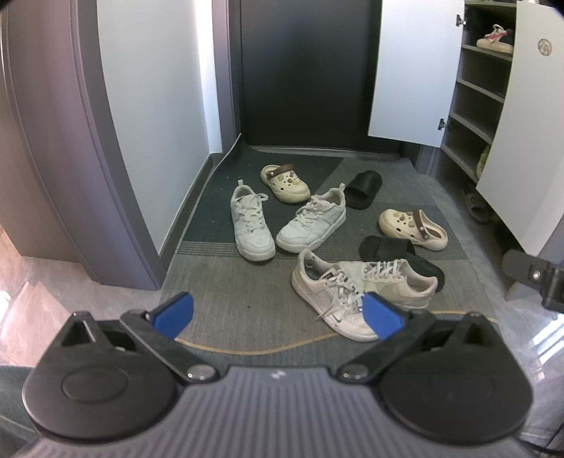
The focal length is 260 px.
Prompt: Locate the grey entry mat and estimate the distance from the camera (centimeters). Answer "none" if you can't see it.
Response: <228, 292>, 66.0cm

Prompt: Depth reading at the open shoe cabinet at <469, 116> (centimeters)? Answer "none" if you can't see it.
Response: about 87.4cm

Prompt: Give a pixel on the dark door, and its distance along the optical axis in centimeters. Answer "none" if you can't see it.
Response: <303, 70>, 104.6cm

